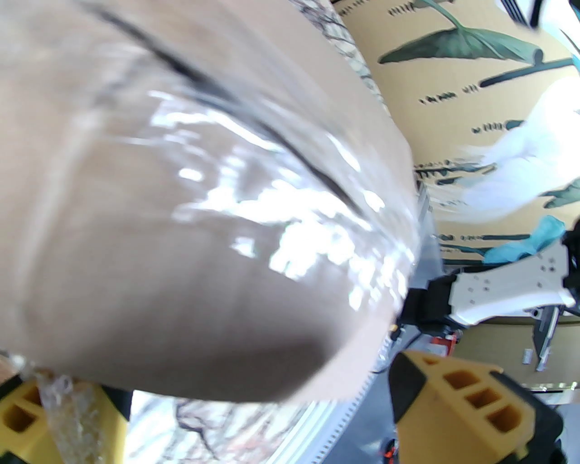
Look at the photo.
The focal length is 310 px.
Comparing the spot at (x=398, y=363) and the spot at (x=360, y=17), the smaller distance from the camera belongs to the spot at (x=398, y=363).
The range from the camera to the spot at (x=244, y=408) is 0.27 metres.
Comparing the spot at (x=173, y=400) with the spot at (x=433, y=46), the object at greater depth is the spot at (x=433, y=46).
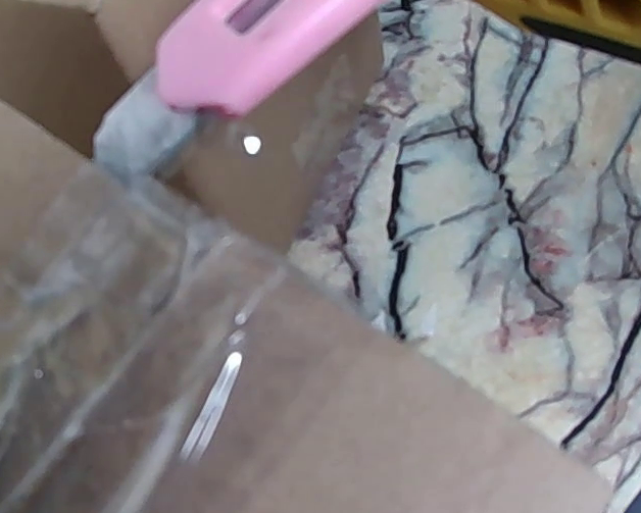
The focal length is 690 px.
Comparing the spot at (x=488, y=498) and the spot at (x=299, y=158), the smaller distance from the camera belongs to the spot at (x=488, y=498).
The range from the camera to the spot at (x=51, y=375) is 0.10 metres.
Comparing the spot at (x=82, y=438) with the spot at (x=47, y=8), the object at greater depth is the spot at (x=47, y=8).
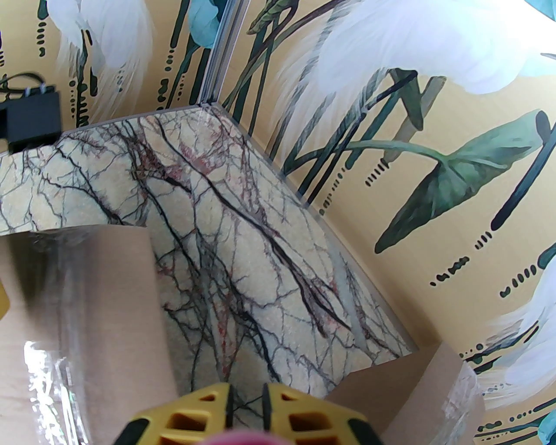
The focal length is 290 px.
Comparing the spot at (x=354, y=225) and the spot at (x=244, y=310), the smaller distance from the camera belongs to the spot at (x=244, y=310).
The range from the camera to the spot at (x=207, y=103) is 0.67 metres.
Comparing the spot at (x=62, y=56) with the spot at (x=447, y=75), the object at greater depth is the spot at (x=62, y=56).
